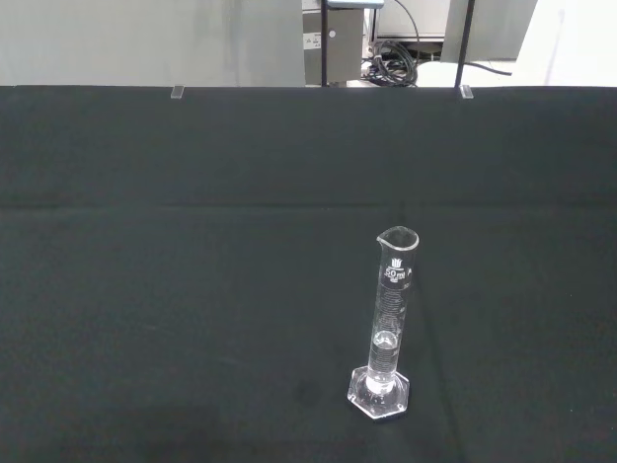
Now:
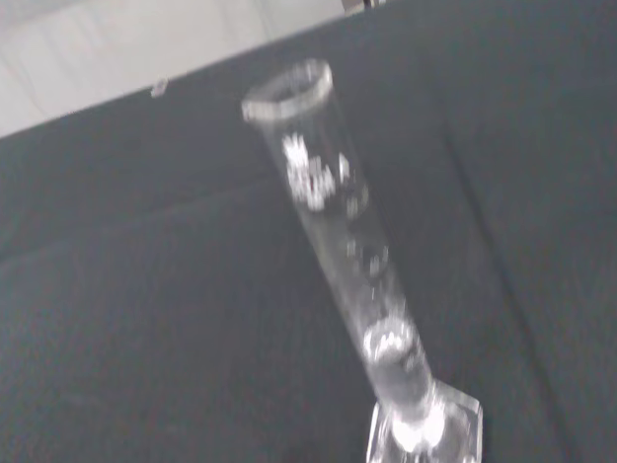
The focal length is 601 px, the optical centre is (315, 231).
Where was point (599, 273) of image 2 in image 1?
[475, 325]
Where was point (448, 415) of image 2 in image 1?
[394, 382]
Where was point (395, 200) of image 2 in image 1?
[367, 249]
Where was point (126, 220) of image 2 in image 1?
[169, 206]
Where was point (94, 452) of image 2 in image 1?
[174, 365]
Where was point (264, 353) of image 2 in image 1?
[284, 327]
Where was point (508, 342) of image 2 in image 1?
[425, 351]
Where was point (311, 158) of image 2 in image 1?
[401, 267]
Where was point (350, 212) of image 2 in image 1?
[404, 287]
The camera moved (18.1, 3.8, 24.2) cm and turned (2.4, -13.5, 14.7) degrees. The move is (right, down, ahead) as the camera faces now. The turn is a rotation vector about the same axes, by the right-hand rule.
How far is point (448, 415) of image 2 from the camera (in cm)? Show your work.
Match in image 1: (394, 382)
Lens distortion: small
With the camera's turn undone = (394, 382) rotated by (-2.4, 13.5, -14.7) degrees = (589, 374)
Shift in x = 589 - 448 = 141 px
Pixels from centre = 589 - 315 = 274 px
Depth = (focal length · move right - pixels from centre · move ahead) / shift = (601 · 18.1 - 274 · 24.2) / 141 = (10878.1 - 6630.8) / 141 = 4247.3 / 141 = 30.1 cm
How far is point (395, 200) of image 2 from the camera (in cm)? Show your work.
Match in image 1: (367, 249)
Lens distortion: small
With the camera's turn undone = (367, 249) rotated by (-2.4, 13.5, -14.7) degrees = (521, 242)
Shift in x = 521 - 395 = 126 px
Pixels from centre = 521 - 315 = 206 px
Depth = (focal length · move right - pixels from centre · move ahead) / shift = (601 · 18.1 - 206 · 24.2) / 126 = (10878.1 - 4985.2) / 126 = 5892.9 / 126 = 46.8 cm
